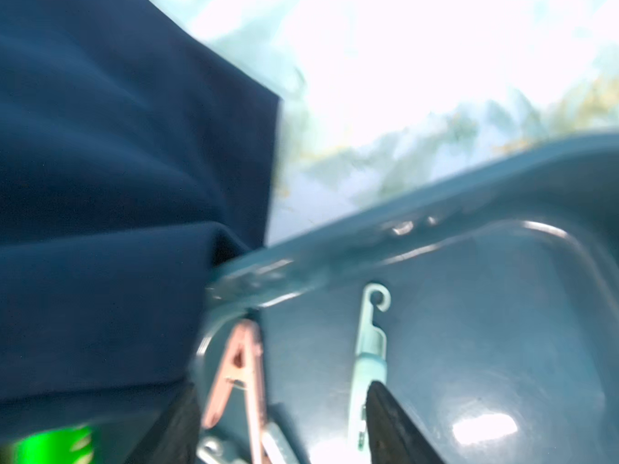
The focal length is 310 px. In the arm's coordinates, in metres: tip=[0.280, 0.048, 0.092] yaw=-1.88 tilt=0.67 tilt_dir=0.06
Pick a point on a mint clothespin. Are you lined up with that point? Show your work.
Mint clothespin: at (368, 361)
Spot straight below the gripper: (312, 348)
Gap right in the image ≈ 0.028 m
Gap up in the image ≈ 0.000 m
Image right, in the arm's axes = (cos(yaw), sin(yaw)) = (cos(-1.88), sin(-1.88)) = (-0.304, -0.953)
Image up, in the arm's axes = (-sin(yaw), cos(yaw)) = (0.953, -0.304)
Move = gap right × image right + gap up × image up = 0.028 × (-0.304, -0.953) + 0.000 × (0.953, -0.304) = (-0.009, -0.027) m
Target = tip + move = (0.280, 0.048) + (-0.009, -0.027) = (0.271, 0.021) m
Distance to move = √((-0.009)² + (-0.027)²) = 0.028 m
Lined up (within 0.02 m)? 0.028 ≥ 0.02, so no
